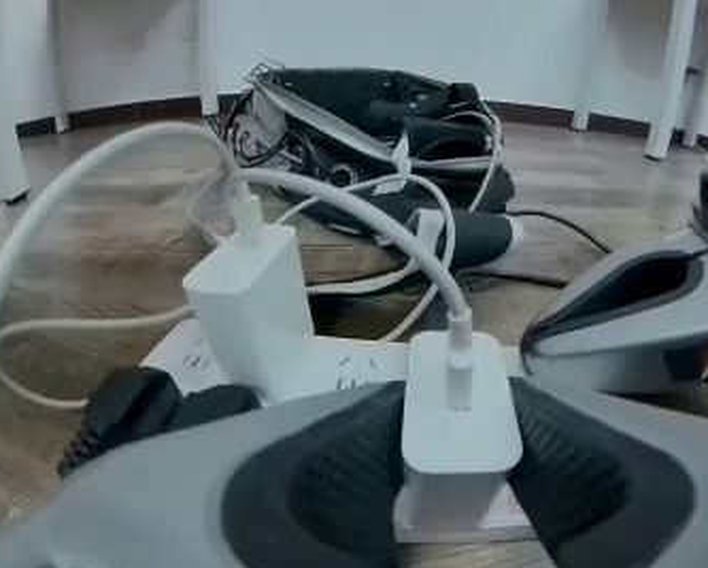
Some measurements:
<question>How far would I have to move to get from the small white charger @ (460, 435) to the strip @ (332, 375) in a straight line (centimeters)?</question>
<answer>approx. 8.9cm</answer>
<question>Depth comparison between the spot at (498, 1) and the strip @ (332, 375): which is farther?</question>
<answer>the spot at (498, 1)</answer>
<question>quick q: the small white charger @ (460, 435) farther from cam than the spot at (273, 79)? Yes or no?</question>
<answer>no</answer>
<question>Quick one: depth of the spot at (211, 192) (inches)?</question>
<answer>approx. 17.6in</answer>
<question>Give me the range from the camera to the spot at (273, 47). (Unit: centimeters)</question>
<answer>approx. 111.4cm</answer>
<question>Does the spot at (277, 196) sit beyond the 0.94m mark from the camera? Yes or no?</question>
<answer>no</answer>
